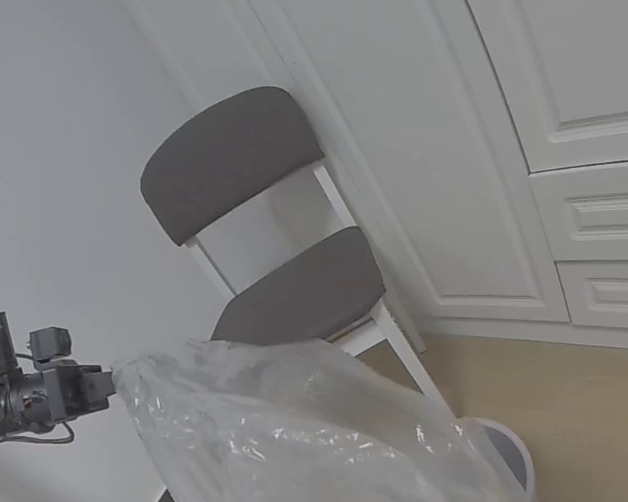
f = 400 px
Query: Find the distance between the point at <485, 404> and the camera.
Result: 794 mm
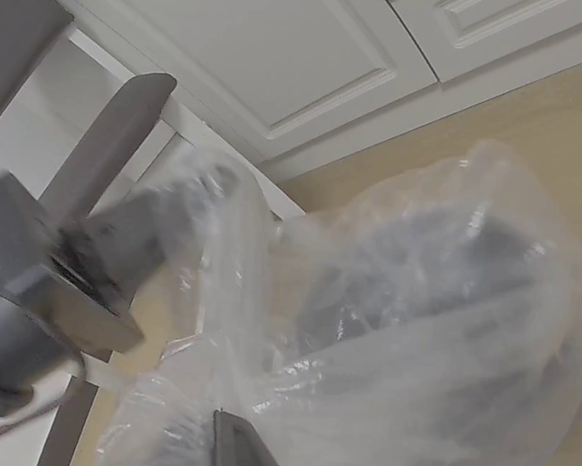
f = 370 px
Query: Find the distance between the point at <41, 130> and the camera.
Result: 823 mm
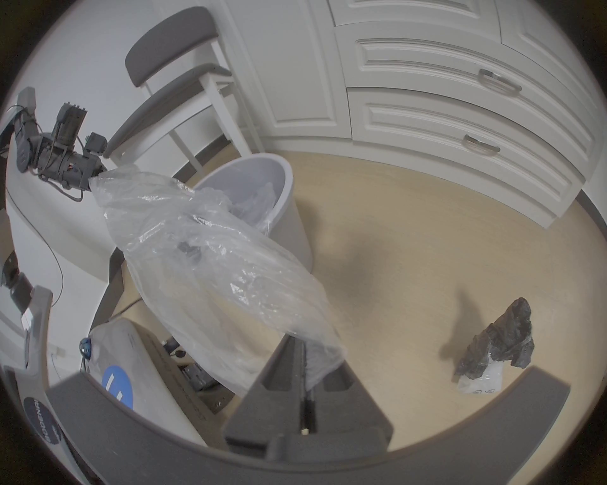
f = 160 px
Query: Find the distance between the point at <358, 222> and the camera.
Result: 418 mm
